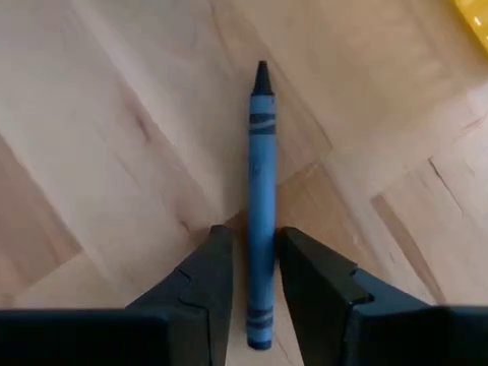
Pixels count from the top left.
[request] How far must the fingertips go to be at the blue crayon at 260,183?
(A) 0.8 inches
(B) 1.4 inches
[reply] (A) 0.8 inches
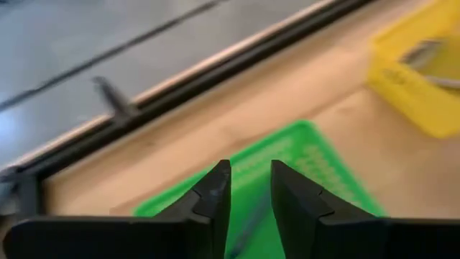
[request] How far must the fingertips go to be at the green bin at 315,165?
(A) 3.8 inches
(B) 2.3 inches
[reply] (A) 3.8 inches
